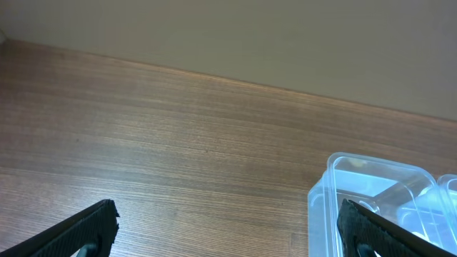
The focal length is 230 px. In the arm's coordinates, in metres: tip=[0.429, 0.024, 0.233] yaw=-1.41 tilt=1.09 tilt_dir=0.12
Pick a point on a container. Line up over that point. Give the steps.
Container: at (397, 190)
Spot straight below the gripper: below the picture
Gap right in the picture ≈ 0.253 m
Gap up in the picture ≈ 0.094 m
Picture right, in the arm's axes = (cos(yaw), sin(yaw)) = (cos(-1.41), sin(-1.41)) = (0.160, -0.987)
Picture up, in the arm's axes = (-sin(yaw), cos(yaw)) = (0.987, 0.160)
Move = gap right × picture right + gap up × picture up = 0.253 × (0.160, -0.987) + 0.094 × (0.987, 0.160) = (0.133, -0.235) m
Target = tip + move = (0.429, 0.024) + (0.133, -0.235) = (0.562, -0.211) m
Length of the move = √(0.133² + (-0.235)²) = 0.270 m
Lined up to begin with (within 0.02 m)? 0.270 ≥ 0.02, so no
